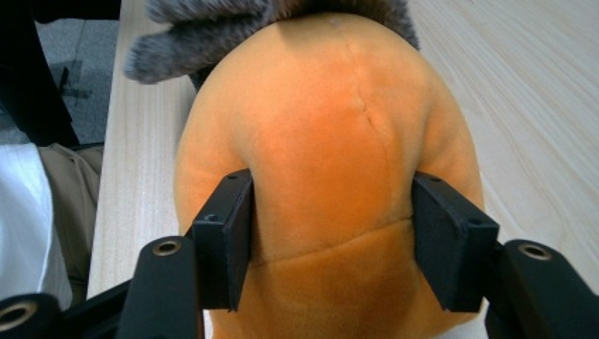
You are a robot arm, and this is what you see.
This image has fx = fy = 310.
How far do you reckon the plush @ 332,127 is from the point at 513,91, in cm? 23.2 centimeters
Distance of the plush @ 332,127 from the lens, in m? 0.080 meters
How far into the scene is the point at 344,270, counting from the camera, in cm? 7.9 centimeters
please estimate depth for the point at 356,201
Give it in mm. 80 millimeters
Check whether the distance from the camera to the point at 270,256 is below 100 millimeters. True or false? true
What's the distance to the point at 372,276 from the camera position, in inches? 3.2 inches
